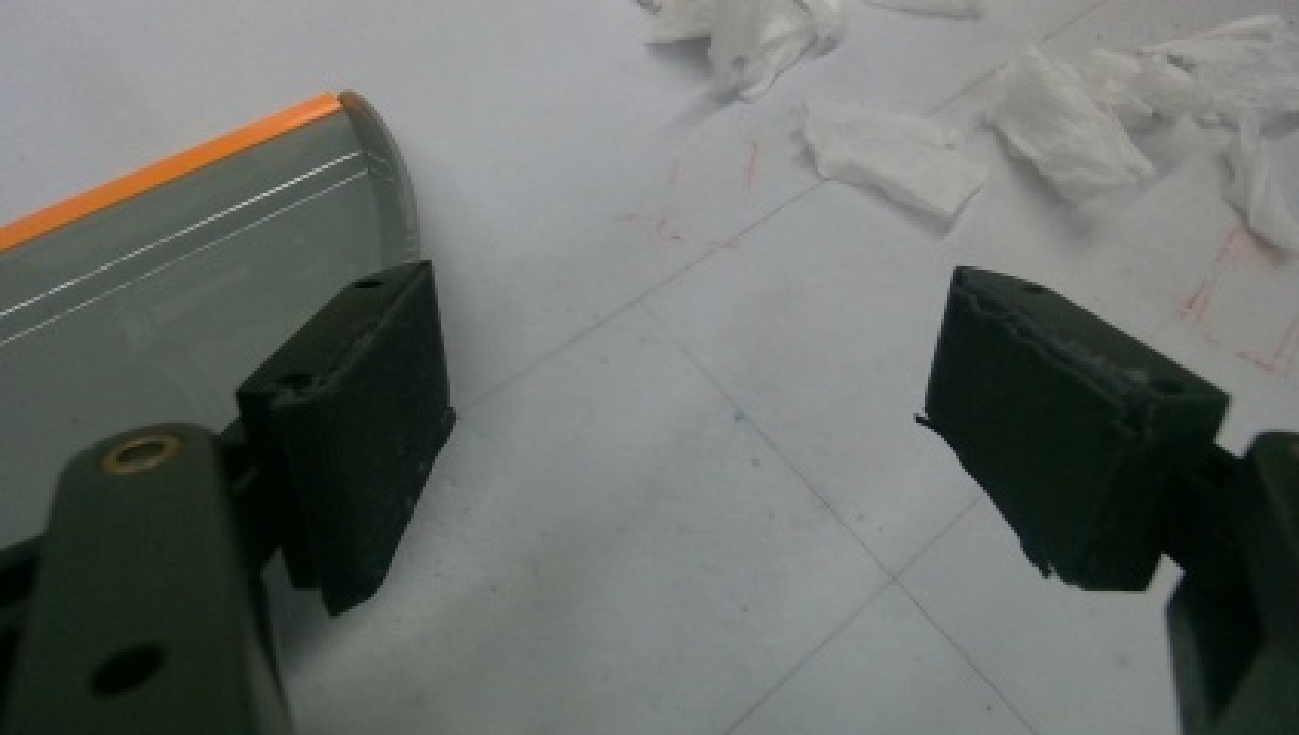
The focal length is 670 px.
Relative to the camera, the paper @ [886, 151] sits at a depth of 20.3cm.
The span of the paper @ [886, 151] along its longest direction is 5.5cm.
